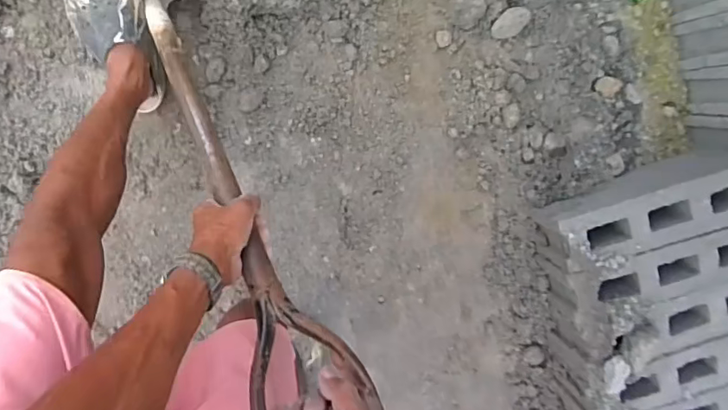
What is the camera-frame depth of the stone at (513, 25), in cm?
95.2
